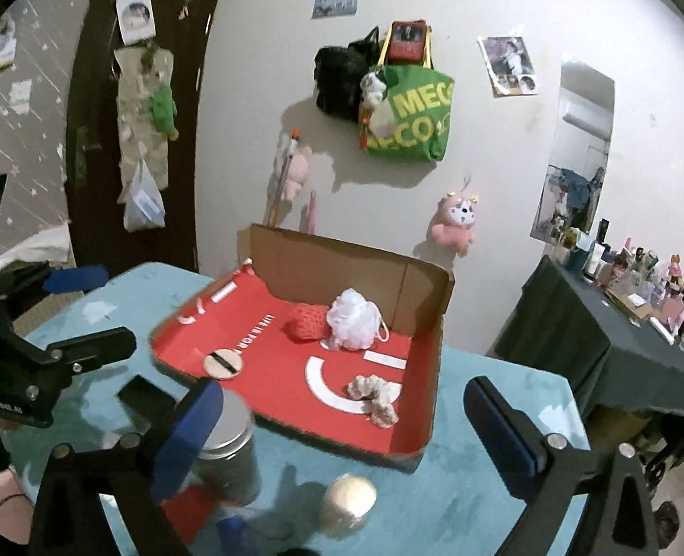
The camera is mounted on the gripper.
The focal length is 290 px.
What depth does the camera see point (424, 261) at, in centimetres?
approx. 42.9 centimetres

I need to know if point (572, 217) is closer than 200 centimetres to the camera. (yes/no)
yes

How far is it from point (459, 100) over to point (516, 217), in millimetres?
approx. 528 millimetres

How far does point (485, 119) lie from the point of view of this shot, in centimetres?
approx. 93.7 centimetres

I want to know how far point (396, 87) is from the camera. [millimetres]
approx. 868 millimetres

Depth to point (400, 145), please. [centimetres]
approx. 97.8 centimetres

